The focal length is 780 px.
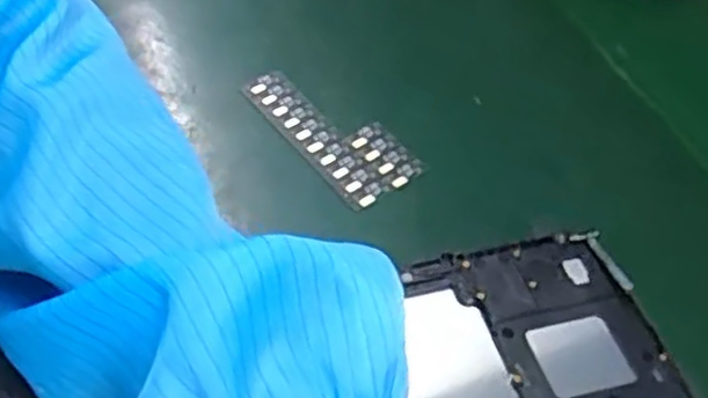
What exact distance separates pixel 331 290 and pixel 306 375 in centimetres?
2.3

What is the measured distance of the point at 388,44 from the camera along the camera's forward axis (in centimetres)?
75.2

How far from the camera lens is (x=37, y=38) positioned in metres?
0.259

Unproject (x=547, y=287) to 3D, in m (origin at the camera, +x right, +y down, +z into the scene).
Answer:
(0.074, 0.033, 0.318)

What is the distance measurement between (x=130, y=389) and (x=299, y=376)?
5.1 centimetres

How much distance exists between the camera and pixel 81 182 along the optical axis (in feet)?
0.800

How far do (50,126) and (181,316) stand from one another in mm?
90

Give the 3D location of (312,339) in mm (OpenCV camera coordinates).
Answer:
(-12, 37, 214)

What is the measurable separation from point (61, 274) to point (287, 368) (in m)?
0.077

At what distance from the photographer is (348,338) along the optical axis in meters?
0.217

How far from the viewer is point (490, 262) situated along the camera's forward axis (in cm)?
32.2

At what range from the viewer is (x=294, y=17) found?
2.894 feet

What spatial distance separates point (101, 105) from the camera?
0.261 m

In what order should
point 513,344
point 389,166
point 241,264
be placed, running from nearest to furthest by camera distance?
point 241,264 < point 513,344 < point 389,166

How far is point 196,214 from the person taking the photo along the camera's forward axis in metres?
0.246

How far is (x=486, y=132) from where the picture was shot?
69.4 centimetres

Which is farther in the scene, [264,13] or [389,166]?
[264,13]

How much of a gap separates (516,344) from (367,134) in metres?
0.133

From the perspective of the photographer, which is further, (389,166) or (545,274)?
(389,166)

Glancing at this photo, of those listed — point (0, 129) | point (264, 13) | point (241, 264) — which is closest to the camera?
point (241, 264)

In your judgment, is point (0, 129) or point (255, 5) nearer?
point (0, 129)

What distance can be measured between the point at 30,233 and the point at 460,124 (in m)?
0.525

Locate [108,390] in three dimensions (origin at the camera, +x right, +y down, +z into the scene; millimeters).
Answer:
(-72, 56, 229)
